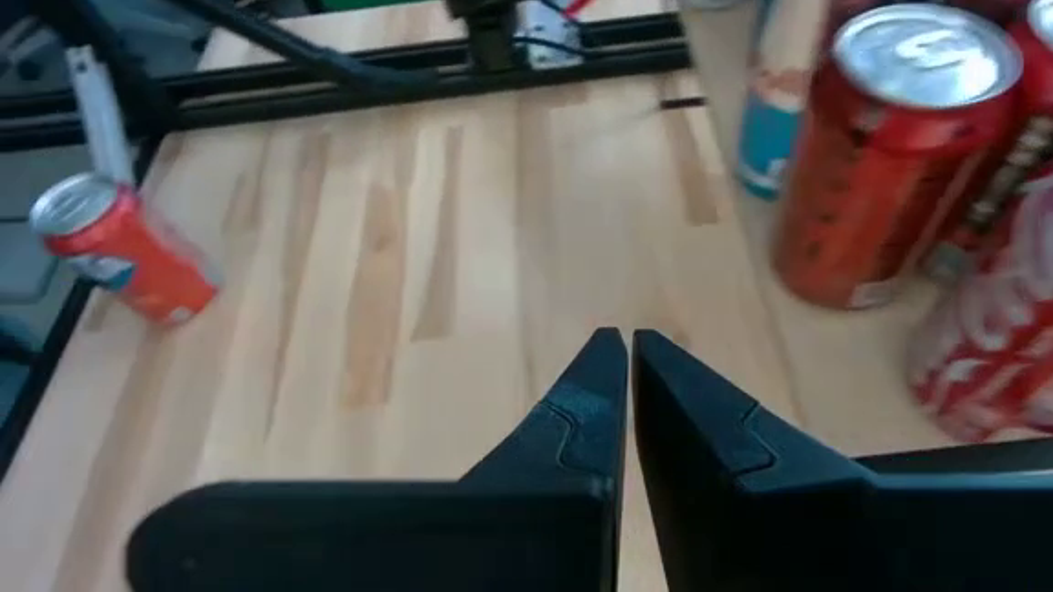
i wonder if the Coke can at (x=916, y=79) is wider than 0.027 m
Return JSON.
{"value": true}
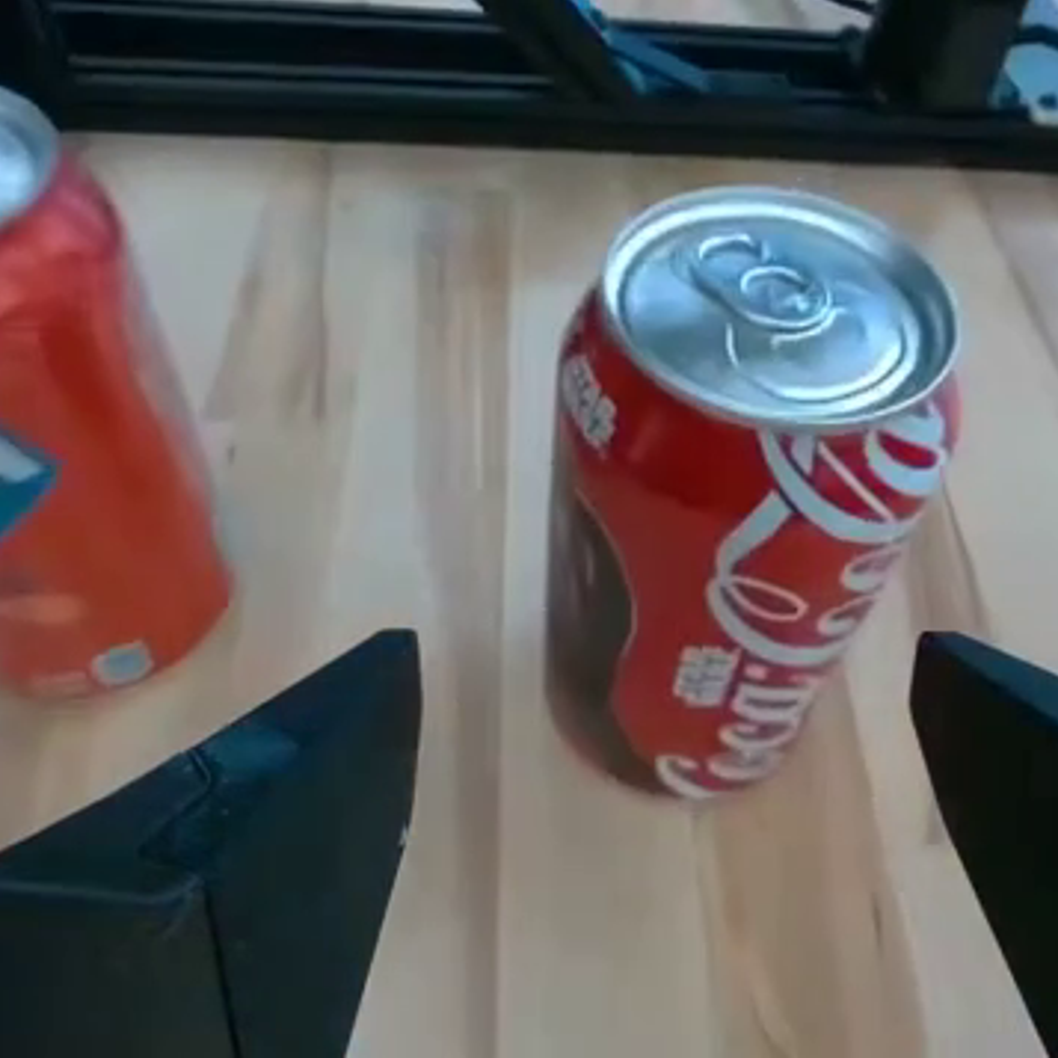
i wonder if the canned beverage at (x=757, y=416) is wider than 0.031 m
Return JSON.
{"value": true}
